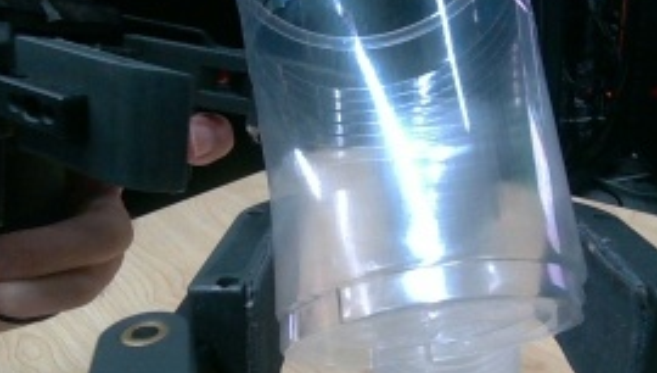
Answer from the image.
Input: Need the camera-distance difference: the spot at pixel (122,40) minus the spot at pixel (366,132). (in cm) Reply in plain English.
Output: How much farther the spot at pixel (122,40) is than the spot at pixel (366,132) from the camera: 11.0 cm.
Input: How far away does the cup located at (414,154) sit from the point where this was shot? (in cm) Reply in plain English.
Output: The z-distance from the camera to the cup located at (414,154) is 7.1 cm.
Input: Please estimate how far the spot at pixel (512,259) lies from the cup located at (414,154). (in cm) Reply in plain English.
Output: As the crow flies, the spot at pixel (512,259) to the cup located at (414,154) is 1.9 cm.
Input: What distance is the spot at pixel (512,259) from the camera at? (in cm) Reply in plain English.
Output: In this image, the depth of the spot at pixel (512,259) is roughly 6.7 cm.
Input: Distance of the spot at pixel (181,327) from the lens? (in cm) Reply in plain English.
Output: Seen from the camera, the spot at pixel (181,327) lies at a depth of 6.8 cm.
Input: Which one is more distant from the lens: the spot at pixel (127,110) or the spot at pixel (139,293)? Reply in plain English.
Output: Of the two, the spot at pixel (127,110) and the spot at pixel (139,293), the farther is the spot at pixel (139,293).
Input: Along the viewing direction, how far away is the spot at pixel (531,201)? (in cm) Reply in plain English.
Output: Along the camera's viewing axis, the spot at pixel (531,201) is 7.1 cm out.
